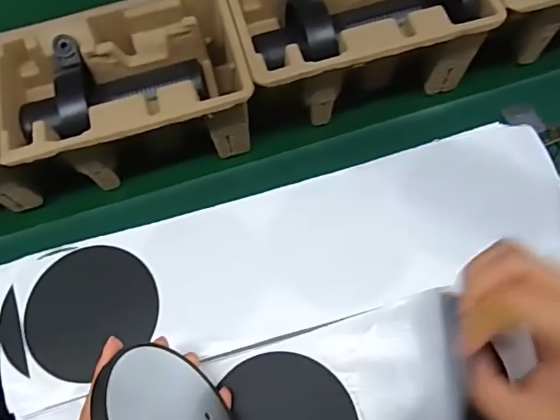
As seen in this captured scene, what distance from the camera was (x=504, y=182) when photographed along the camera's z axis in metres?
0.390

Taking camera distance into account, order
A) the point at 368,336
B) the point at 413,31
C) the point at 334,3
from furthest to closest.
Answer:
the point at 334,3
the point at 413,31
the point at 368,336

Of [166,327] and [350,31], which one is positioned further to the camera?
[350,31]

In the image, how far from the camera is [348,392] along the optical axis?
0.322 m

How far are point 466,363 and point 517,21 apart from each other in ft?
1.239

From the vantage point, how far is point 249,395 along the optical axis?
32.7cm

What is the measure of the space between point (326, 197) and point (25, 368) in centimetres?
24.3

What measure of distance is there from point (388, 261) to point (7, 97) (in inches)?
14.36

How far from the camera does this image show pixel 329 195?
38.7cm

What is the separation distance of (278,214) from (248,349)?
101 mm

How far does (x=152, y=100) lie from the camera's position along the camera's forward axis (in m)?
0.439

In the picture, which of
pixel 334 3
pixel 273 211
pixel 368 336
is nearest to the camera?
pixel 368 336

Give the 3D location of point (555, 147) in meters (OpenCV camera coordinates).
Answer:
(0.261, -0.059, 0.509)

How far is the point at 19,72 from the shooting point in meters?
0.496

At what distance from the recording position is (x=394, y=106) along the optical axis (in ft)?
1.828

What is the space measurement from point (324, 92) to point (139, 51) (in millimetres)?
184

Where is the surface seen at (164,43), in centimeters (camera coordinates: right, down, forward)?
(-11.2, -16.0, 49.7)

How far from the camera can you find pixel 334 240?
1.244ft

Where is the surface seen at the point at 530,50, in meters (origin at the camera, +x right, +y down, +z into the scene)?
(0.250, -0.160, 0.537)

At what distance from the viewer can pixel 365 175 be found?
0.393 metres

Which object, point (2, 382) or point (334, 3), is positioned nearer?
point (2, 382)

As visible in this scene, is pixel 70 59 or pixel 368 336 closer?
pixel 368 336

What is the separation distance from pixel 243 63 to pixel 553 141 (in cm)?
30.3
